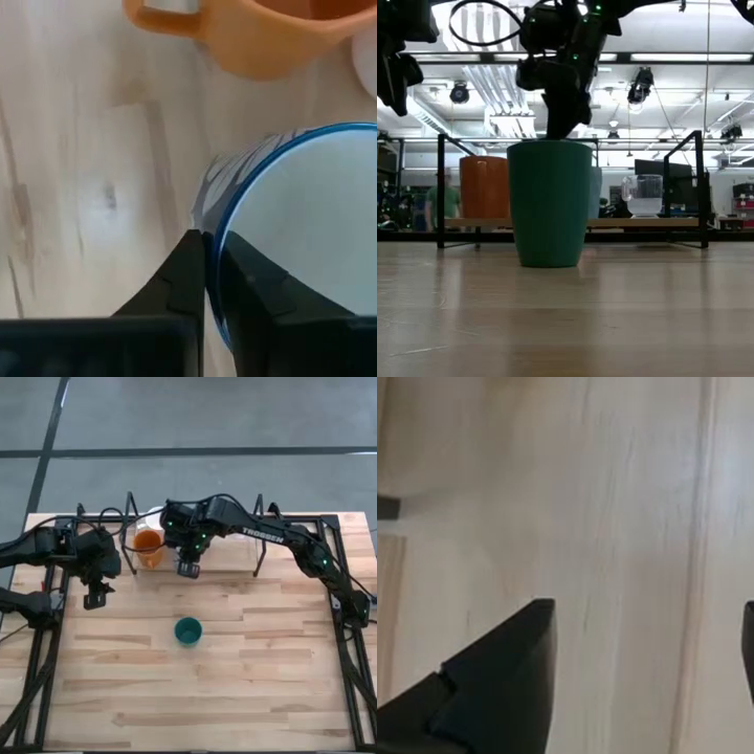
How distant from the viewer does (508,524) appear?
0.946 feet

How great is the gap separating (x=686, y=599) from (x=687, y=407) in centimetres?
9.6

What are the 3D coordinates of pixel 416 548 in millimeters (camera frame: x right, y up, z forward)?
(-74, 9, 291)

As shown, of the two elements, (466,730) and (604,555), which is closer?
(466,730)

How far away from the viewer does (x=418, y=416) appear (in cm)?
28.8

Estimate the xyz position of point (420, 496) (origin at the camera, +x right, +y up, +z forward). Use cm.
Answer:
(-7.2, 3.5, 29.0)

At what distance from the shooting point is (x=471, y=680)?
0.07 metres

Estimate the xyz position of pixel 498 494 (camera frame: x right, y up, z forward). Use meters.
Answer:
(-0.033, 0.036, 0.288)

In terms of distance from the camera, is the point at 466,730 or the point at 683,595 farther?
the point at 683,595

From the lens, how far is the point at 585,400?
0.28 m

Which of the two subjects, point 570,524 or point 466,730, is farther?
point 570,524

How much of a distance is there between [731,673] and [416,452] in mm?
193

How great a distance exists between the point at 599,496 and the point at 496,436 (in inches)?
2.35

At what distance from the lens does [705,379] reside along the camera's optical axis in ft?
0.92

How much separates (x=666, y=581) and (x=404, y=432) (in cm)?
15.1

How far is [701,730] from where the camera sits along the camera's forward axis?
0.29 m

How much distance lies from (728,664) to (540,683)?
0.22 meters

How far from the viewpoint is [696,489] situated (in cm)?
28.3

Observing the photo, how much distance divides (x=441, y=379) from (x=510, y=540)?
88 millimetres

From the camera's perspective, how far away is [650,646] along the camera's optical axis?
28.8 centimetres

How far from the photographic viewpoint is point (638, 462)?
0.28 meters
